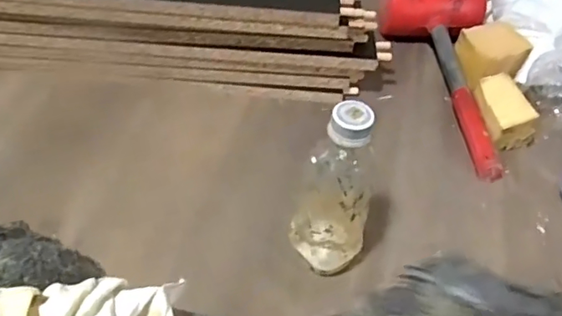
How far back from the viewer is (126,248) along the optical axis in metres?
0.47

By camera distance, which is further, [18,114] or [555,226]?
[18,114]

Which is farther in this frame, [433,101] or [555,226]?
[433,101]

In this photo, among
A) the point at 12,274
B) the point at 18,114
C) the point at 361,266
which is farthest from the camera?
the point at 18,114

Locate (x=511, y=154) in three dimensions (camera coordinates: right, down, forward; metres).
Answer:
(0.246, -0.004, 0.583)

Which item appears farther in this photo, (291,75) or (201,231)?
(291,75)

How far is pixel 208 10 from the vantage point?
1.809 ft

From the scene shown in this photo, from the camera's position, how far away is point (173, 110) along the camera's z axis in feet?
2.00

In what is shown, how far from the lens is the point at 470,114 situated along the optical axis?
594mm

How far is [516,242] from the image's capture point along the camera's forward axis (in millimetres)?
508

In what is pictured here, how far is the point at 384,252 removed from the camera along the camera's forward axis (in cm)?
49.4

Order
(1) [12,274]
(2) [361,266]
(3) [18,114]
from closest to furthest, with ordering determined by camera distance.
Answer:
1. (1) [12,274]
2. (2) [361,266]
3. (3) [18,114]

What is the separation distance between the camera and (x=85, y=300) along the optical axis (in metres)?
0.22

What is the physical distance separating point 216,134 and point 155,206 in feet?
0.39

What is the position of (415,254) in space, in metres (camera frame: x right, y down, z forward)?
(0.121, 0.087, 0.491)

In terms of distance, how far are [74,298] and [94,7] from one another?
41.3 cm

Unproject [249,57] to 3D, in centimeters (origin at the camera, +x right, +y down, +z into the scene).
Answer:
(-3.5, -11.1, 60.3)

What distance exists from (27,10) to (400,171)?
41.9 cm

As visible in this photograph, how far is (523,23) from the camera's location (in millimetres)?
643

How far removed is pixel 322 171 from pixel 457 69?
308mm

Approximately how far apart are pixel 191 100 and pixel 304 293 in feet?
0.89

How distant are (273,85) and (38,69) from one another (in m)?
0.27

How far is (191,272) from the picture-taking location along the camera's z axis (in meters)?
0.46
